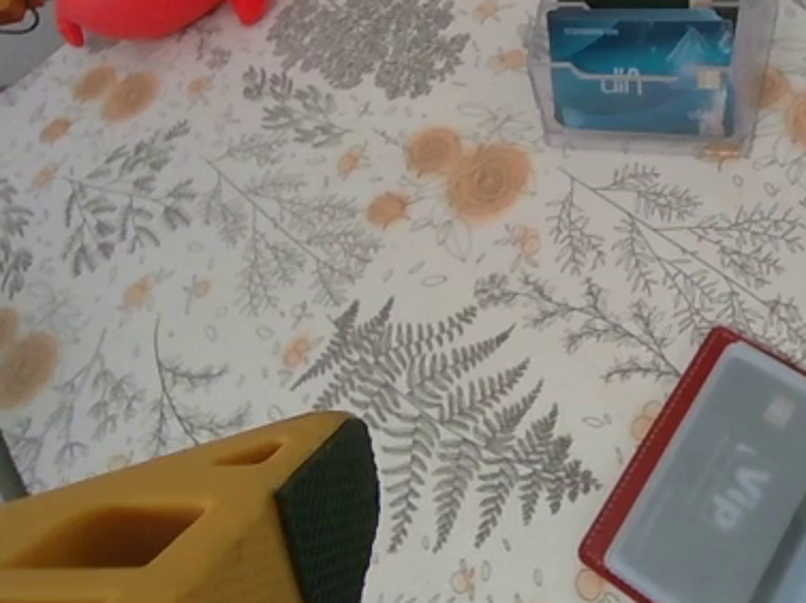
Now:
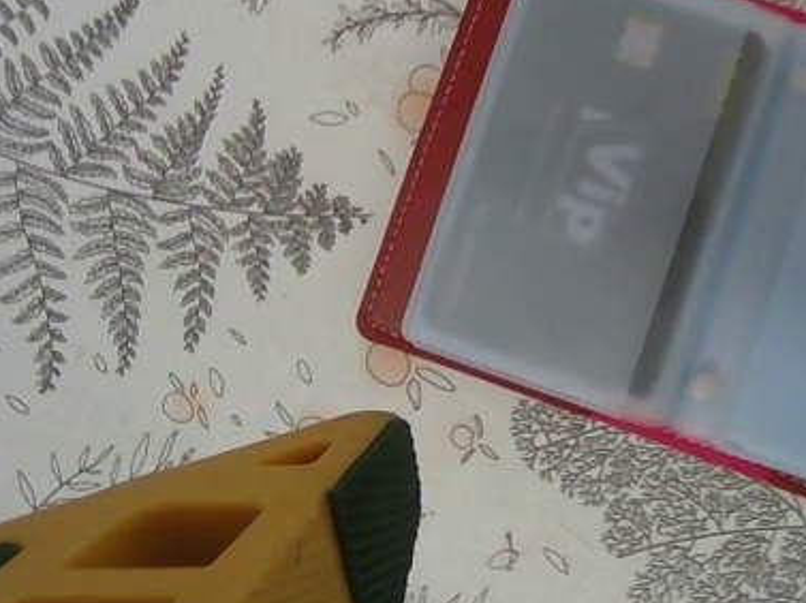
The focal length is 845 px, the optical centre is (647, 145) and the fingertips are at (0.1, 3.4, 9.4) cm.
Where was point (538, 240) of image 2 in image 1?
[697, 520]
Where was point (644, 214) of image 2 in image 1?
[764, 518]
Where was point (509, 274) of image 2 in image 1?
[676, 538]
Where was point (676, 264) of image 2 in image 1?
[778, 557]
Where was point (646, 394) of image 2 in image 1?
out of view
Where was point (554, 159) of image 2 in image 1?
[716, 471]
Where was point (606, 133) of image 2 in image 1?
[749, 461]
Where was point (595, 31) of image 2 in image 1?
[754, 399]
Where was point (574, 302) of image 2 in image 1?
[711, 566]
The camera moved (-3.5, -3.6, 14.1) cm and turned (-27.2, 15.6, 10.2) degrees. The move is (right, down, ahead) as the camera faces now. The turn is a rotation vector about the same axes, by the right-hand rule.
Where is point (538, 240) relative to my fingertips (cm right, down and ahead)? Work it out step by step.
Same point in image 1: (697, 520)
Lens distortion: small
With the camera's turn undone = (697, 520) rotated by (27.2, -15.6, -10.2) degrees = (493, 105)
Disparity in y = 105 - 240 = -135 px
Pixels from centre = 105 - 145 = -40 px
Depth = (focal length × move down - pixels from centre × move ahead) / disparity = (845 × (-3.6) - (-40) × 14.1) / (-135) = (-3042 - (-564)) / (-135) = -2478 / (-135) = 18.4 cm
Right of the camera = (x - centre x) × depth / focal length = (538 - 647) × 18.4 / 845 = -2.4 cm
Down from the camera = (y - centre y) × depth / focal length = (240 - 145) × 18.4 / 845 = 2.1 cm
From the fingertips = (right, down, depth) - fingertips = (-2.4, 2.1, 18.4) - (0.1, 3.4, 9.4) = (-2.5, -1.3, 9.0) cm
If I closed now, would that point be between the fingertips? no
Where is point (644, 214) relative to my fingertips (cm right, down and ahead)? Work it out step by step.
Same point in image 1: (764, 518)
Lens distortion: small
With the camera's turn undone = (764, 518) rotated by (27.2, -15.6, -10.2) degrees = (554, 90)
Disparity in y = 90 - 214 = -124 px
Pixels from centre = 90 - 145 = -55 px
Depth = (focal length × move down - pixels from centre × move ahead) / disparity = (845 × (-3.6) - (-55) × 14.1) / (-124) = (-3042 - (-775.5)) / (-124) = -2266.5 / (-124) = 18.3 cm
Right of the camera = (x - centre x) × depth / focal length = (644 - 647) × 18.3 / 845 = -0.1 cm
Down from the camera = (y - centre y) × depth / focal length = (214 - 145) × 18.3 / 845 = 1.5 cm
From the fingertips = (right, down, depth) - fingertips = (-0.1, 1.5, 18.3) - (0.1, 3.4, 9.4) = (-0.2, -1.9, 8.9) cm
If I closed now, would that point be between the fingertips? no
